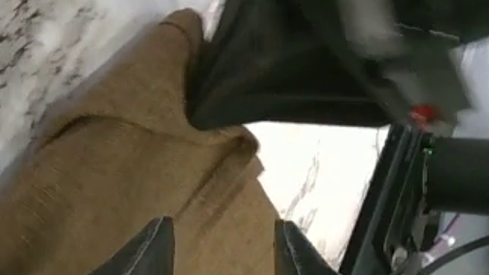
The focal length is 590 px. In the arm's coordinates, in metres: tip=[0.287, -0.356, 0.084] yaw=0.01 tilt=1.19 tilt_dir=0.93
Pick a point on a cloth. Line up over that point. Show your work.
Cloth: at (119, 159)
Going straight down, the gripper lands at: (72, 215)
Error right in the picture ≈ 0.019 m
Error up in the picture ≈ 0.016 m
Picture right, in the arm's axes = (cos(yaw), sin(yaw)) = (cos(0.01), sin(0.01)) = (1.000, 0.010)
Picture up, in the arm's axes = (-sin(yaw), cos(yaw)) = (-0.010, 1.000)
Move = error right × picture right + error up × picture up = 0.019 × (1.000, 0.010) + 0.016 × (-0.010, 1.000) = (0.019, 0.016) m
New position = tip + move = (0.287, -0.356) + (0.019, 0.016) = (0.306, -0.340) m
Length of the move = √(0.019² + 0.016²) = 0.025 m
Already lined up (within 0.02 m)? 0.025 ≥ 0.02, so no
